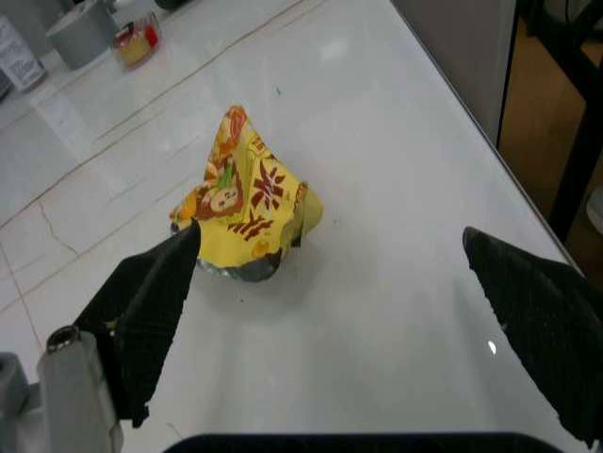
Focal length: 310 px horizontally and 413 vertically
Depth to the yellow snack wrapper located at (x=251, y=198), please. (Unit: centimeters) Number only.
16.3
Out of point (x=219, y=77) and point (x=381, y=411), which is closer in?
point (x=381, y=411)
nearer the camera? point (x=62, y=148) or point (x=325, y=276)
point (x=325, y=276)
Depth of point (x=293, y=280) from the viewer (centimeters)? Number only.
16.2
how far apart point (x=381, y=411) and the yellow snack wrapper located at (x=251, y=198)
(Unit: centimeters) Number only.
9.8
So is point (x=143, y=141) further from the camera than 20 centimetres, would you say?
Yes.
If I'm looking through this camera, how far away is point (x=225, y=364) (centimeters)? Number only.
15.1
